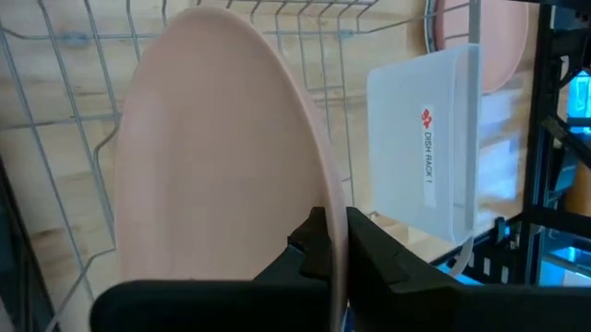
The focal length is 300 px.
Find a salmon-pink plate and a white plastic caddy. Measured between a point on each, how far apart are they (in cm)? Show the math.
Salmon-pink plate: pixel (223, 157), depth ≈ 15.4 cm
White plastic caddy: pixel (429, 157), depth ≈ 33.6 cm
Offset across the image ≈ 18.7 cm
Depth offset = 33.6 - 15.4 = 18.2 cm
Total distance = √(offset across the image² + depth offset²) = √(18.7² + 18.2²) = 26.1 cm
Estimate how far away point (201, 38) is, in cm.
13.9
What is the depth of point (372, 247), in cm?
7.2
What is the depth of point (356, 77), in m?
0.394
